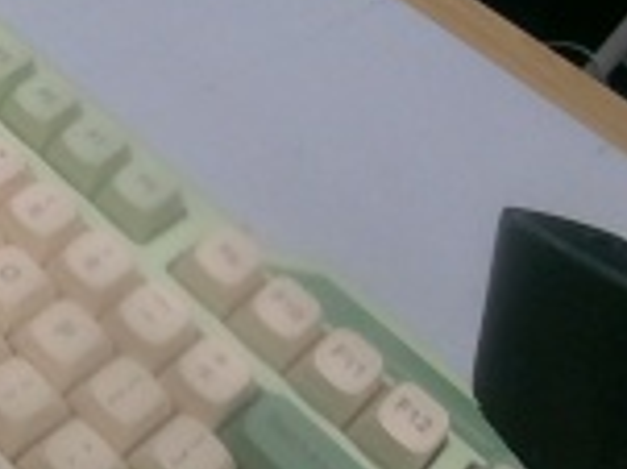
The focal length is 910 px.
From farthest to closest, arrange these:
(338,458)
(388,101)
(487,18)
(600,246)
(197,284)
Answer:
(487,18) → (388,101) → (197,284) → (338,458) → (600,246)

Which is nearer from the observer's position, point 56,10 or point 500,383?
point 500,383

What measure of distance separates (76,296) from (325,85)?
19.4cm

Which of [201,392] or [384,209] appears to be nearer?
[201,392]

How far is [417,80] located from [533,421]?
31.9 cm

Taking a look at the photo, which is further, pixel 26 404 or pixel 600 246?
pixel 26 404

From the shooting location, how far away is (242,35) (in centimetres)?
37.3

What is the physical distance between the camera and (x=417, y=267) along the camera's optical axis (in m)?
0.318

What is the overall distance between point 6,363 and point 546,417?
125mm

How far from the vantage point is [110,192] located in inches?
8.88

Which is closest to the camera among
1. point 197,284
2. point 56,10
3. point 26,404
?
point 26,404

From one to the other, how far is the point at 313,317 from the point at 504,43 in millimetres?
327

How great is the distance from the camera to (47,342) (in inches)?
7.50

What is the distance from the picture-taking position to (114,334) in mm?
201

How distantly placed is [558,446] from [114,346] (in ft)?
0.411

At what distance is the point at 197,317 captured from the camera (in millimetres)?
215

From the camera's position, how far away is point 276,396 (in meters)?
0.202

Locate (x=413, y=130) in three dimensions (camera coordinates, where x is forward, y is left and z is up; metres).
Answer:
(0.376, -0.037, 0.041)

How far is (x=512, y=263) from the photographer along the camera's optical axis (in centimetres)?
10.1

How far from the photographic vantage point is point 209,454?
0.189 m

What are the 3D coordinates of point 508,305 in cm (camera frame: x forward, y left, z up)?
(10.2, -2.0, -0.8)

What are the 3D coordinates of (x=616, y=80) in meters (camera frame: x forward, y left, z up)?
(1.667, -0.495, 0.259)

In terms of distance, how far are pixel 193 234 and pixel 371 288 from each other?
83 mm
